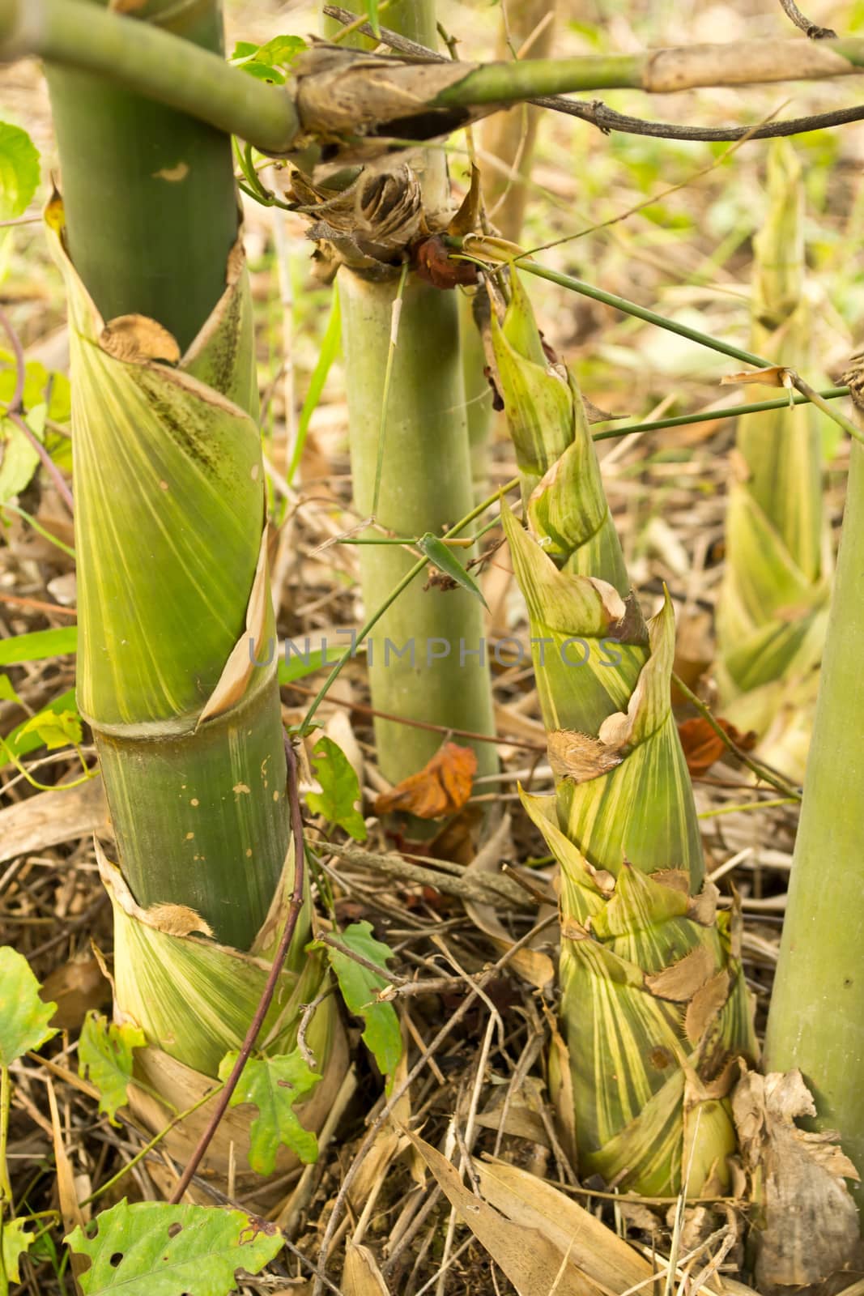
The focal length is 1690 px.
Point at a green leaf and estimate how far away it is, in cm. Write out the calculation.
Pixel: (317, 380)
Opposite edges: (289, 481), (338, 295)
Size in pixels = sqrt((338 - 289)**2 + (481 - 295)**2) = 192 px
True size ~ 11.6 cm
Distance = focal length * true size / size in pixels = 1690 * 11.6 / 192 = 102.1 cm
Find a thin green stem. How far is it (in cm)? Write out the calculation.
Pixel: (641, 313)
Opposite edges: (520, 263), (768, 364)
Size in pixels = sqrt((768 - 520)**2 + (364 - 263)**2) = 268 px
True size ~ 11.7 cm
Distance = focal length * true size / size in pixels = 1690 * 11.7 / 268 = 73.8 cm
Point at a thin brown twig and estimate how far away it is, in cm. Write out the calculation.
Pixel: (268, 986)
Opposite edges: (175, 1204), (291, 745)
Size in pixels = sqrt((291 - 175)**2 + (1204 - 745)**2) = 473 px
True size ~ 21.9 cm
Distance = focal length * true size / size in pixels = 1690 * 21.9 / 473 = 78.2 cm
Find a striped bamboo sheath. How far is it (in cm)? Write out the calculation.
Pixel: (615, 818)
Opposite edges: (512, 280), (674, 1187)
Size in pixels = sqrt((674 - 512)**2 + (1187 - 280)**2) = 921 px
True size ~ 42.3 cm
Distance = focal length * true size / size in pixels = 1690 * 42.3 / 921 = 77.6 cm
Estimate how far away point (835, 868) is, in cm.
76.9
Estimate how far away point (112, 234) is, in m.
0.636
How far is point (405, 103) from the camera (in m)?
0.604
